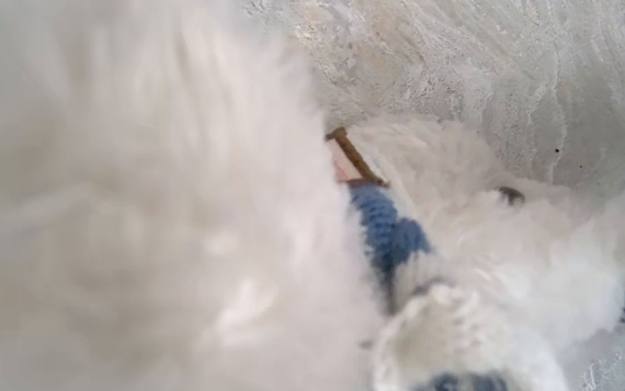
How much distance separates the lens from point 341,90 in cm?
30.0

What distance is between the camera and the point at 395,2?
352 mm

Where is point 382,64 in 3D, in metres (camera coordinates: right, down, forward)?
(0.046, -0.079, 0.323)

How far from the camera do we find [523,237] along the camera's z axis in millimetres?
116

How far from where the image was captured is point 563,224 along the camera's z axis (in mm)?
120

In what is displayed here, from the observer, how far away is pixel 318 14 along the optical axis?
0.318 meters

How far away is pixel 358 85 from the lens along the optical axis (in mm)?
307

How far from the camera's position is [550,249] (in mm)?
115

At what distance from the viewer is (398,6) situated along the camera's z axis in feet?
1.154

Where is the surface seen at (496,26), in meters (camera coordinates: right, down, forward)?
(0.145, -0.122, 0.387)

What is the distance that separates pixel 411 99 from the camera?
320 millimetres
